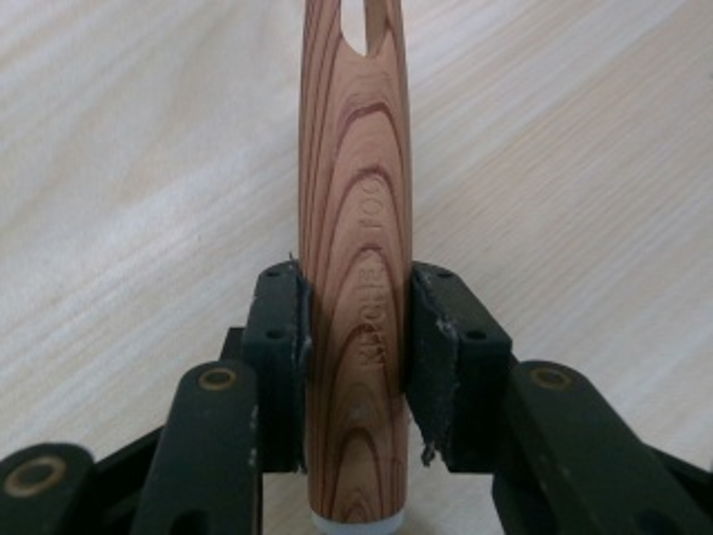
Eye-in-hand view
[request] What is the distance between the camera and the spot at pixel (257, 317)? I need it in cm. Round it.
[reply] About 8 centimeters from the camera.
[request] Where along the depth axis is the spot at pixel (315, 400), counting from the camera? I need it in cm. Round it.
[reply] Maybe 9 centimeters.
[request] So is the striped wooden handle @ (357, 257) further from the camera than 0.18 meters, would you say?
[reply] No.
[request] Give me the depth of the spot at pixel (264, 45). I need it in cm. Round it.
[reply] It's roughly 13 centimeters from the lens.
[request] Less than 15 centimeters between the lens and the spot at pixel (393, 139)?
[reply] Yes.
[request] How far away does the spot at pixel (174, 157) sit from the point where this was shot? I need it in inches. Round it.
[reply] Estimated at 5 inches.
